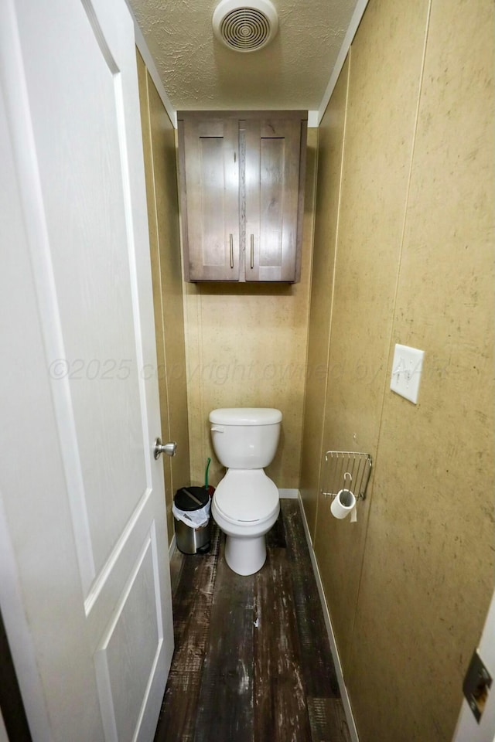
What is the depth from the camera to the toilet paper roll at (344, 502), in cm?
84.1
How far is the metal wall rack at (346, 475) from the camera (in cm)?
97.5
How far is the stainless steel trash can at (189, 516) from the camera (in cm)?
158.4
